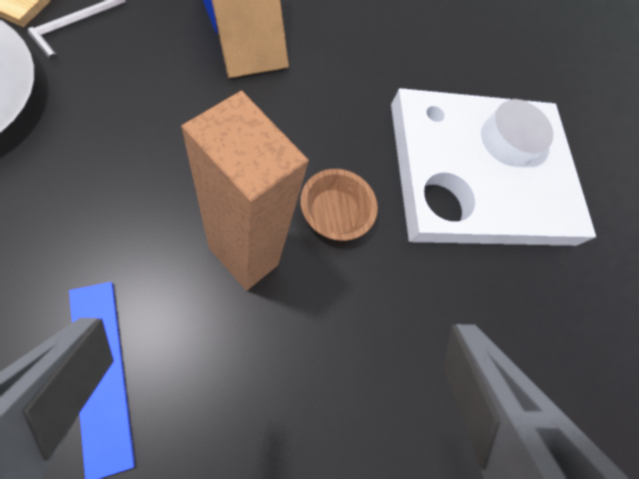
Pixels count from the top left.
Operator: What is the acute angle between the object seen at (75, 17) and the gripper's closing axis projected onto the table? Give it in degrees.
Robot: 42°
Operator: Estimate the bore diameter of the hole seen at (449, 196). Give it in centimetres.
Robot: 5 centimetres
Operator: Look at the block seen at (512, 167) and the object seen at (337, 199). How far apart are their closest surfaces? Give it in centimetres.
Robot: 3 centimetres
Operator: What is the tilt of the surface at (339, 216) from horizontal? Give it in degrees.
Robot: 0°
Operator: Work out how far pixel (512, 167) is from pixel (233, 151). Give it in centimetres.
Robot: 28 centimetres
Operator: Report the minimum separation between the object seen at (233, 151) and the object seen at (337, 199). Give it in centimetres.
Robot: 3 centimetres
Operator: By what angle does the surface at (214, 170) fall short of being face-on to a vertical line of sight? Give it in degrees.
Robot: 90°
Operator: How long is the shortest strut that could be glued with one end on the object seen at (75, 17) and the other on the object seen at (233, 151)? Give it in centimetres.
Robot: 21 centimetres
